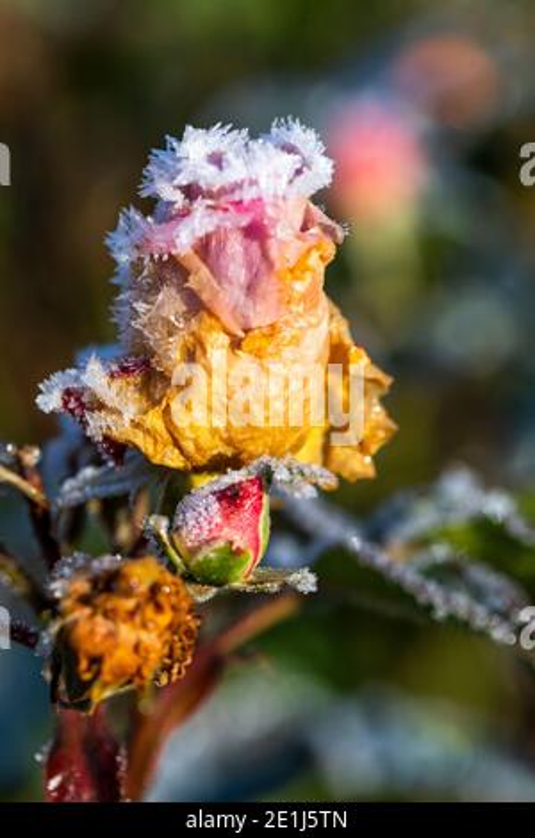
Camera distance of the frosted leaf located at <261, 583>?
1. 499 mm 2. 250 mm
2.
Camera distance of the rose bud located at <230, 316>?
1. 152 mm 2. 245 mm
2.
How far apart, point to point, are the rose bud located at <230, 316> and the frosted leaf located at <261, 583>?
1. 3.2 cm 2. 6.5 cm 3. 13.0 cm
1.
